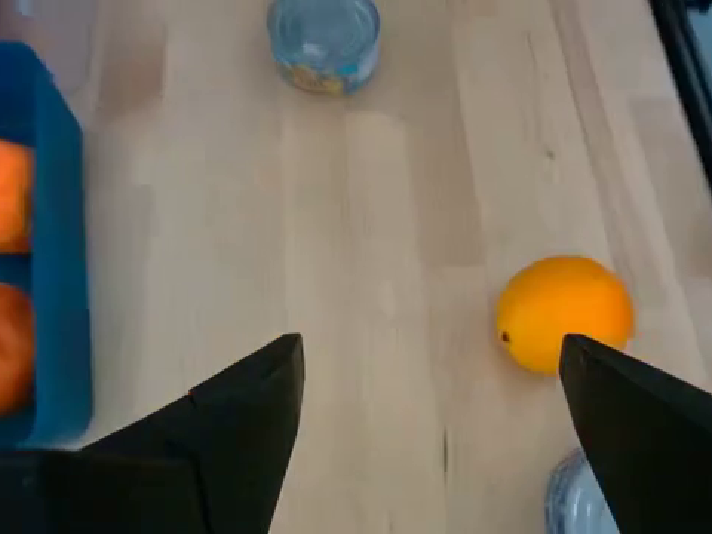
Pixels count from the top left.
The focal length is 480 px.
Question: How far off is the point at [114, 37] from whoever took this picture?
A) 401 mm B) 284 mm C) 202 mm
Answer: A) 401 mm

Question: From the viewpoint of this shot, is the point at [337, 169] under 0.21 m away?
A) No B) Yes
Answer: A) No

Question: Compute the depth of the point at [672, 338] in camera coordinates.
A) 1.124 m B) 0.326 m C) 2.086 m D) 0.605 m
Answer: B) 0.326 m

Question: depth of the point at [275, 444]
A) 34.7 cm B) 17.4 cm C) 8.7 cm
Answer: C) 8.7 cm

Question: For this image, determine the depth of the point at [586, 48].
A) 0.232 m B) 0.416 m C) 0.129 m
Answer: B) 0.416 m

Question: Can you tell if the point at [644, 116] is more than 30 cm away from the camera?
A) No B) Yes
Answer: B) Yes

